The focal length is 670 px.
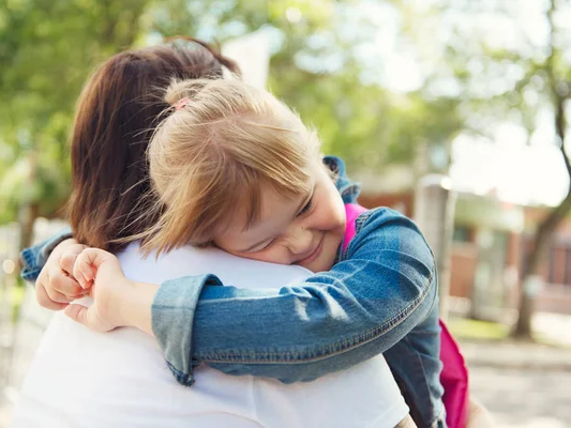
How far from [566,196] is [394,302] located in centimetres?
1326

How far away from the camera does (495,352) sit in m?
11.5

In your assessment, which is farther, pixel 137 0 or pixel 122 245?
pixel 137 0

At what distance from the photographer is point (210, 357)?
1.03 meters

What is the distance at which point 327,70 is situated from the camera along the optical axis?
1360 cm

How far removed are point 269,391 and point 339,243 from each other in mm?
379

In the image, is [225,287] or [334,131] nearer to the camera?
[225,287]

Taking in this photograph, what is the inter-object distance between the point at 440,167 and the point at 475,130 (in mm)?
3671

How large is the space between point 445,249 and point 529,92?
1160 centimetres

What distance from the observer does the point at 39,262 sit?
1616mm

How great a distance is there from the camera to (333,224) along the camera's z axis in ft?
4.21

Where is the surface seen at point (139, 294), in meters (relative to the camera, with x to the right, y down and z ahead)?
(-0.24, 0.13, 1.10)

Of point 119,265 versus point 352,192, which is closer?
point 119,265

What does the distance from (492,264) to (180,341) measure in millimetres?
17211

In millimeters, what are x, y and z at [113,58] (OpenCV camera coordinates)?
(-379, -342, 1471)

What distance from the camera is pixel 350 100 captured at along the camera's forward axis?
45.4 feet

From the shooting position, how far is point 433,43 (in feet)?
45.8

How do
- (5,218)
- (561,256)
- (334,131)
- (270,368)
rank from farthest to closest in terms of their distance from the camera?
(561,256) → (5,218) → (334,131) → (270,368)

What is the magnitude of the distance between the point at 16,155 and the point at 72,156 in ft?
41.3

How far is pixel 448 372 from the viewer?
1.49 metres

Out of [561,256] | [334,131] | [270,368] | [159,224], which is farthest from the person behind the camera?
[561,256]

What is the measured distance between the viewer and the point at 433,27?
13.9 metres

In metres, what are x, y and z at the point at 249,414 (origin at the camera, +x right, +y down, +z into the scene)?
(-0.06, 0.31, 1.04)
